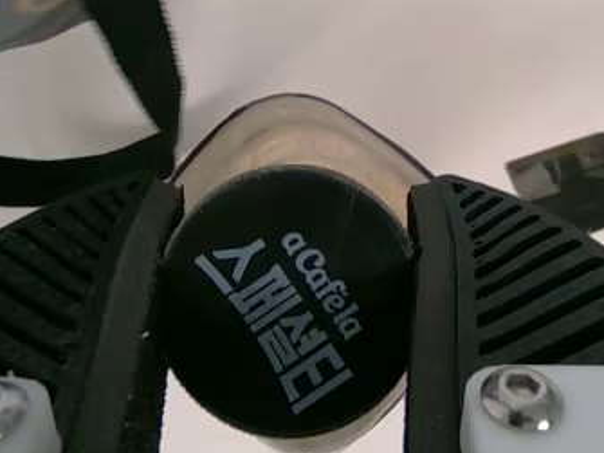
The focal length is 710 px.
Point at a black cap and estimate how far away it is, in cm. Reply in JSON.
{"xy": [285, 275], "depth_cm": 10.2}
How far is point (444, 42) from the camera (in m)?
0.42
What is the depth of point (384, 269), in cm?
10.2
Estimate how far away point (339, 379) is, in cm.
10.1
